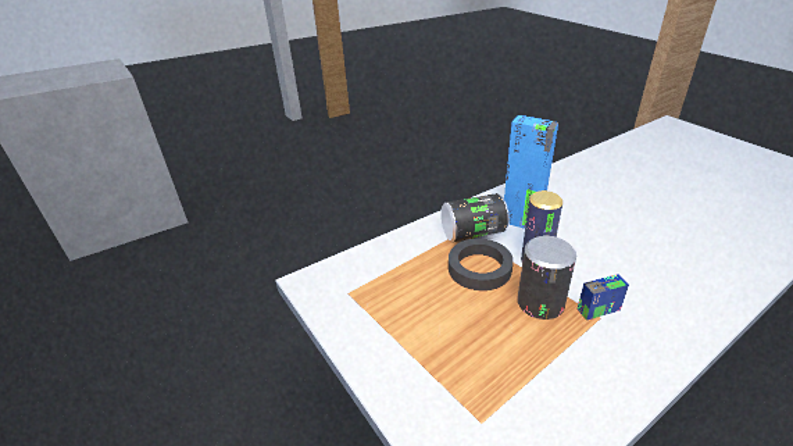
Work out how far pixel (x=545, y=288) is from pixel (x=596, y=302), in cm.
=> 8.7
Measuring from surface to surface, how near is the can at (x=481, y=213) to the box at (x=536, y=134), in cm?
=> 1.1
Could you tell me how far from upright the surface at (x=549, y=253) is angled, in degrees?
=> 90
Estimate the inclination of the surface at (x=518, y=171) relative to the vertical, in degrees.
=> 0
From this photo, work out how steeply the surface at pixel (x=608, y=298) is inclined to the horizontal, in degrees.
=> 89
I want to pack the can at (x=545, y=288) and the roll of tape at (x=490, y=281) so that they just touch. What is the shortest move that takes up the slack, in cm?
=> 3.1
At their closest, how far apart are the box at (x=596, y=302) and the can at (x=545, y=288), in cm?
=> 1.9
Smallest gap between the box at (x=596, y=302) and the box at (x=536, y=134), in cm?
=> 20.1
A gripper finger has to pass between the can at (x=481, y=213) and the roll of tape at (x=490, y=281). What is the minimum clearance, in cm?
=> 0.8
